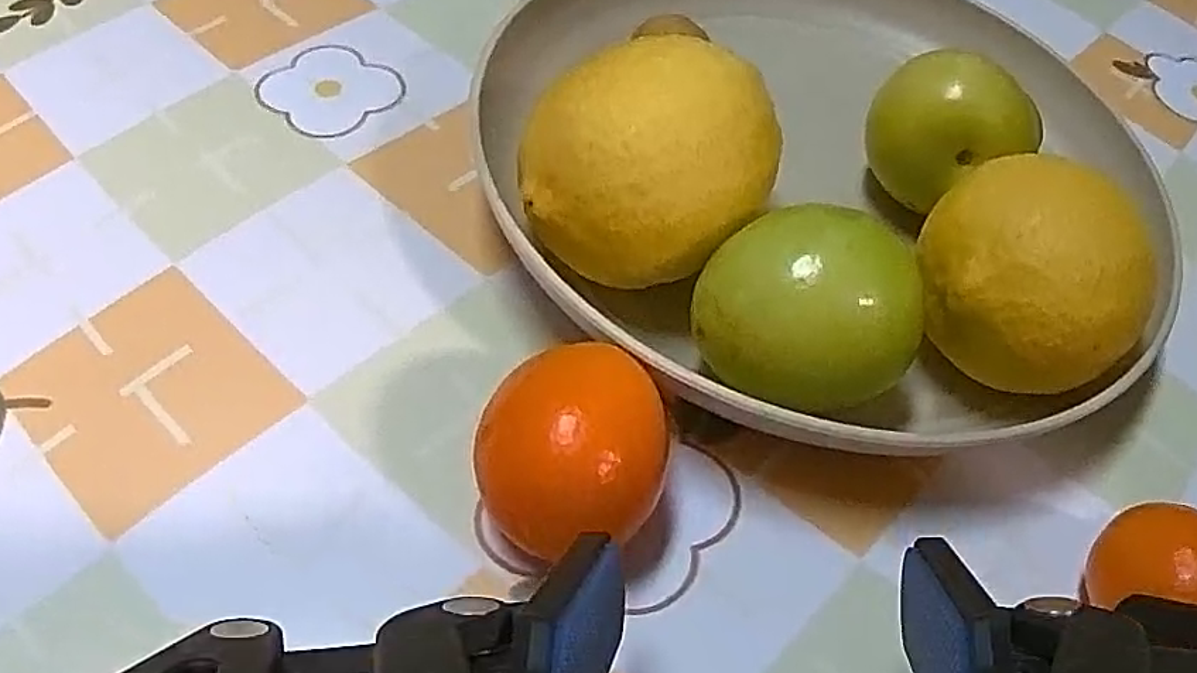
The lemon at (652, 147) and the fruit plate at (824, 27) are 144 mm apart.
For the green apple at (809, 307), the width is 48 mm.
The estimated width of the lemon at (652, 147) is 62 mm.
Of the fruit plate at (824, 27) and the lemon at (652, 147), the one nearer the lens is the lemon.
